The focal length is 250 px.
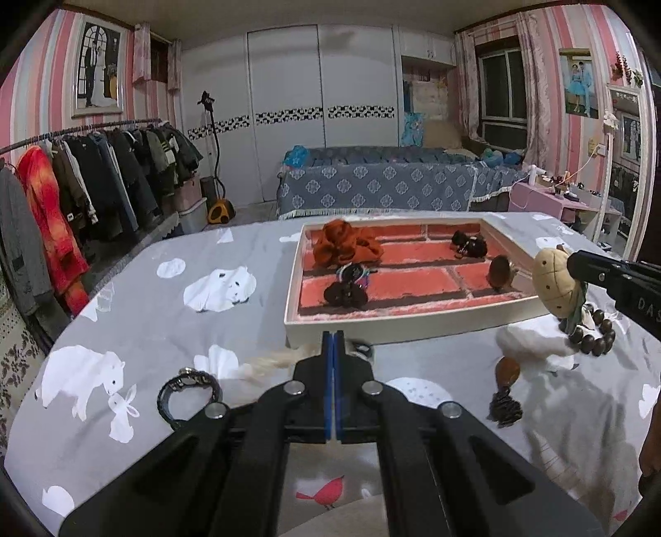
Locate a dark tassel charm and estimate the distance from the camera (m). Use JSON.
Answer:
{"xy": [504, 397], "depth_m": 0.145}

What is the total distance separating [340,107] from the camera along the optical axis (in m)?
2.831

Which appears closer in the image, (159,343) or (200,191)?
(159,343)

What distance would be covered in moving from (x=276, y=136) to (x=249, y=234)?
3.046 metres

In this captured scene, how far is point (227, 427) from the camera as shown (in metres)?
0.060

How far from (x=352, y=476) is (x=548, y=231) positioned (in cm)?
60.3

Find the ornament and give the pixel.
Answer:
(553, 284)

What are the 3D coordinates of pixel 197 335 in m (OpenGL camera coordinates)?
(-0.147, -0.070, -0.246)

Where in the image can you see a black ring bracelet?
(186,392)

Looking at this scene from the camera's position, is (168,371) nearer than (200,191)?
Yes

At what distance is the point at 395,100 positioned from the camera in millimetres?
2806

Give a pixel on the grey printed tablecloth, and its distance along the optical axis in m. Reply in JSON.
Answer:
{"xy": [165, 322], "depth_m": 0.262}

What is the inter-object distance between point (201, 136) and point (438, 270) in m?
3.585

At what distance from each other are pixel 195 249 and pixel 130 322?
207 millimetres

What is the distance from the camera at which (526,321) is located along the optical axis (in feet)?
0.733

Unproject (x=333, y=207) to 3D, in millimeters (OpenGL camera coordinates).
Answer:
(15, 371, -1465)

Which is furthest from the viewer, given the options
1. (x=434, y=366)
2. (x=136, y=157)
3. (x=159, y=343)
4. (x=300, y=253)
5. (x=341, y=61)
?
(x=341, y=61)

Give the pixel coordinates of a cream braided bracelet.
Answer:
(273,362)

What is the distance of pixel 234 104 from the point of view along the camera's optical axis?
2.634m

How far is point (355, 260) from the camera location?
0.328 metres

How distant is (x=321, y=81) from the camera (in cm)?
261.4

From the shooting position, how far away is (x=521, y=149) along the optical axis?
2050 mm
